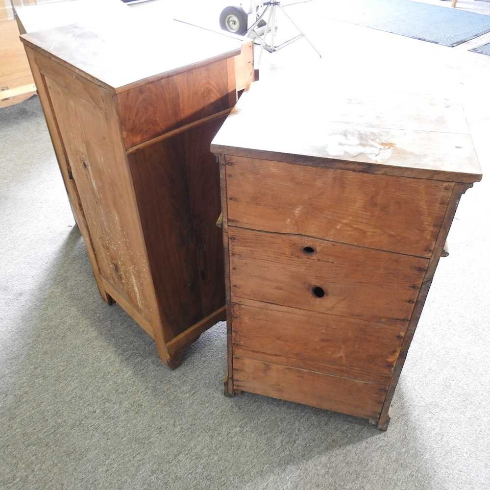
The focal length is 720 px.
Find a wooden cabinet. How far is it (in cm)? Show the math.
Pixel: (142, 162)
Opposite edges: (115, 20), (179, 360)
Size in the image = sqrt((179 - 115)^2 + (360 - 20)^2) = 346 px
Physical size: about 82.4 cm
Depth = focal length * physical size / size in the image = 720 * 82.4 / 346 = 171.5 cm
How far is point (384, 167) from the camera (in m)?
1.38
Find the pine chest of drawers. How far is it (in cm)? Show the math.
Pixel: (333, 239)
Opposite edges: (302, 401), (363, 94)
Size in the image = sqrt((363 - 302)^2 + (401 - 94)^2) = 313 px
Physical size: about 66.4 cm
Depth = focal length * physical size / size in the image = 720 * 66.4 / 313 = 152.7 cm
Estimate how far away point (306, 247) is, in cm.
154.8
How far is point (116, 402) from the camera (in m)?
1.92
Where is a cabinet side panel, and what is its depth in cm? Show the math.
Pixel: (64, 163)
Opposite edges: (27, 46), (105, 301)
Size in the image = sqrt((105 - 27)^2 + (301 - 46)^2) = 267 px
Physical size: about 73.1 cm
Depth = focal length * physical size / size in the image = 720 * 73.1 / 267 = 197.1 cm
